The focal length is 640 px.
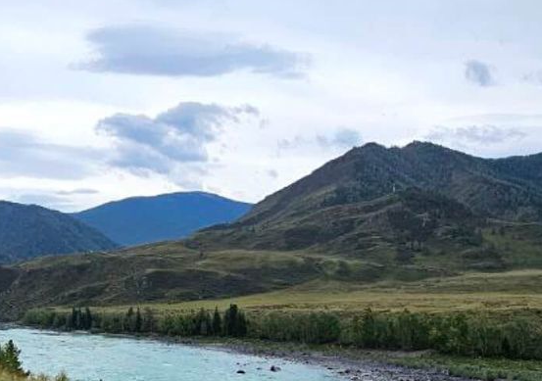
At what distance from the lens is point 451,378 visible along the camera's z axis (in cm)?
6852

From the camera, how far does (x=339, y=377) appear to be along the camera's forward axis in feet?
223

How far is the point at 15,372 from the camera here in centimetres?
3929

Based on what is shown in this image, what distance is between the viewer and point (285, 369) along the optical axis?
248 feet

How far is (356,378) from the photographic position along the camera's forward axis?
6692 centimetres
